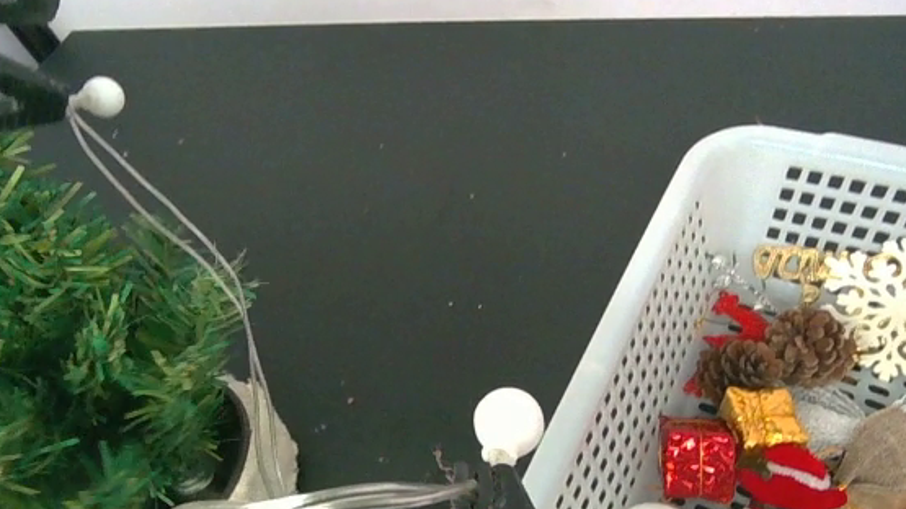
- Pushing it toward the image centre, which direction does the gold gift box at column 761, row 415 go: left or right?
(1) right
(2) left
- (2) left
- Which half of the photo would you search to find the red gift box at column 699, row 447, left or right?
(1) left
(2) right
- (2) right
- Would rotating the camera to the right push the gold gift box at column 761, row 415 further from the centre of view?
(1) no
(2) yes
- (1) no
